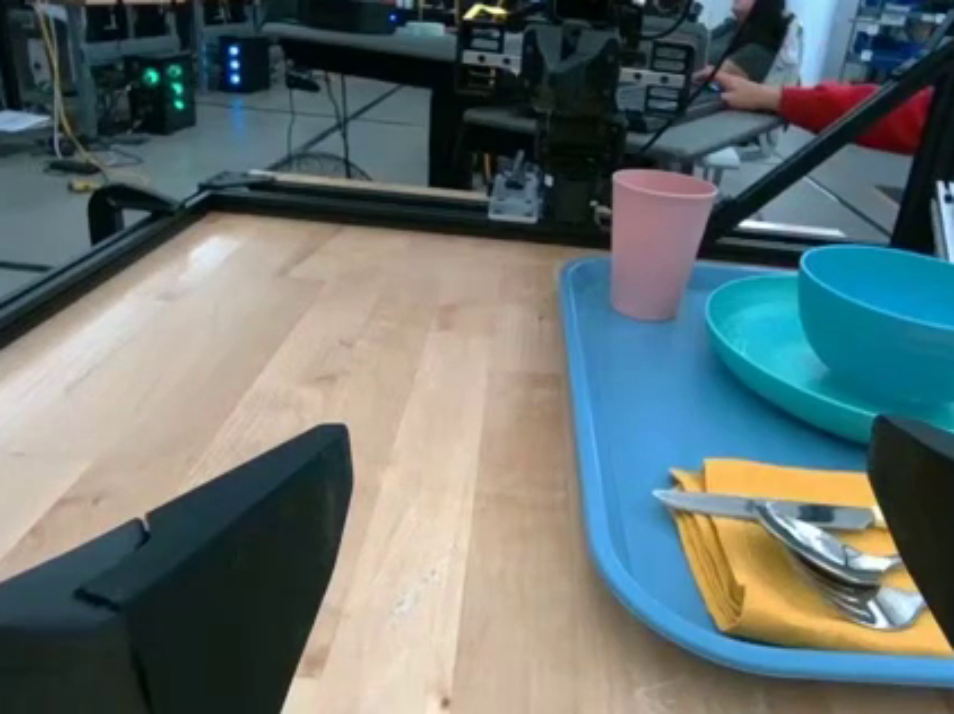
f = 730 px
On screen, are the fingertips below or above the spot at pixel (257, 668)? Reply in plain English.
The fingertips appear above the spot at pixel (257, 668) in the photo.
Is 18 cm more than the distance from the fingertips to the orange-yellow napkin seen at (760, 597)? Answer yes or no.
No.
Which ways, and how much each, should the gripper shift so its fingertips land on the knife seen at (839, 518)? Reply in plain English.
14 cm right, 17 cm down and 21 cm forward, gripper frame.
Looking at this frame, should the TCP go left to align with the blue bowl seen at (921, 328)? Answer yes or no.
No.
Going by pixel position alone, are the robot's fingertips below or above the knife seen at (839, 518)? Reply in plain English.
In the picture, the robot's fingertips are above the knife seen at (839, 518).
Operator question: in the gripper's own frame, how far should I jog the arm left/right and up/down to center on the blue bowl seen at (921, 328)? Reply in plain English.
The in-plane displacement from the gripper axis to the blue bowl seen at (921, 328) amounts to 22 cm right and 10 cm down.
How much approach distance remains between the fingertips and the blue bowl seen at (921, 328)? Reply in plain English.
Estimated 31 cm.
